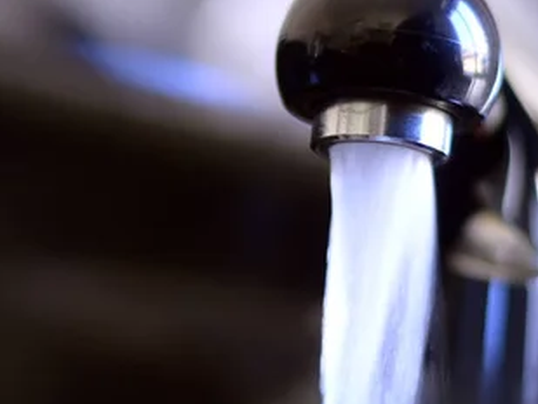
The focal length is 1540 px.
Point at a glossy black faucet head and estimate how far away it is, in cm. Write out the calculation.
Pixel: (390, 39)
Edge pixels: (279, 37), (498, 42)
Apparent size = sqrt((498 - 279)**2 + (42 - 37)**2) = 219 px
Real size ~ 3.8 cm
Depth = focal length * real size / apparent size = 1540 * 3.8 / 219 = 26.7 cm
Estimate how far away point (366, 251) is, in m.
0.275
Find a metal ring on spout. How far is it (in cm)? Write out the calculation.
Pixel: (385, 126)
Edge pixels: (314, 122), (451, 129)
Apparent size = sqrt((451 - 314)**2 + (129 - 122)**2) = 137 px
Real size ~ 2.4 cm
Depth = focal length * real size / apparent size = 1540 * 2.4 / 137 = 27.0 cm
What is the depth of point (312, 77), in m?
0.269
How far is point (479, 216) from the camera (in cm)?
33.3
